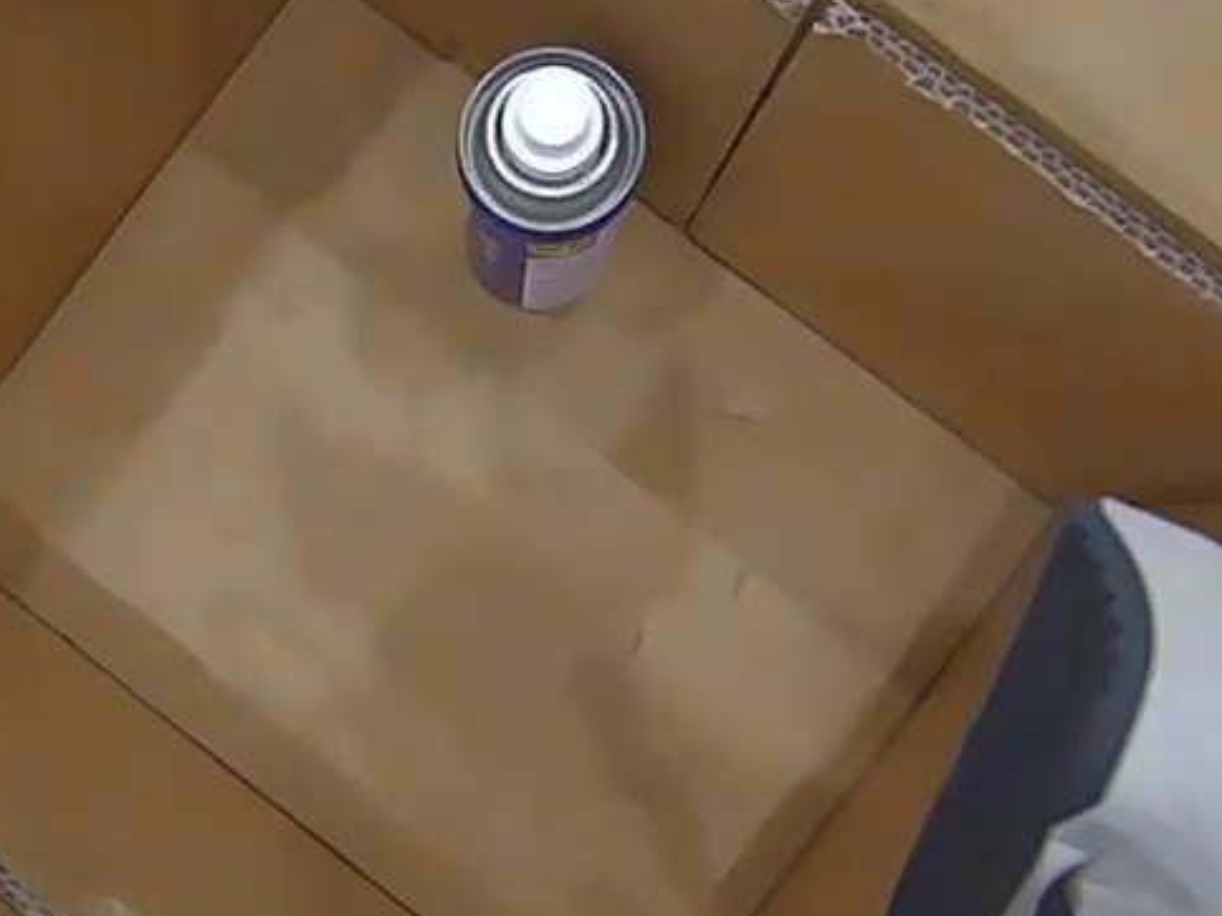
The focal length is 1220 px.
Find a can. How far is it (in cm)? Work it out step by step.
Pixel: (545, 178)
Opposite edges: (457, 155), (633, 202)
Span in the image = √((633 − 457)² + (202 − 155)²) = 182 px
True span ≈ 4.3 cm
Depth = focal length × true span / span in the image = 1220 × 4.3 / 182 = 28.8 cm
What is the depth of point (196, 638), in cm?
37.9
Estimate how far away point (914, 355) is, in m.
0.336
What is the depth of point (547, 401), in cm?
37.7
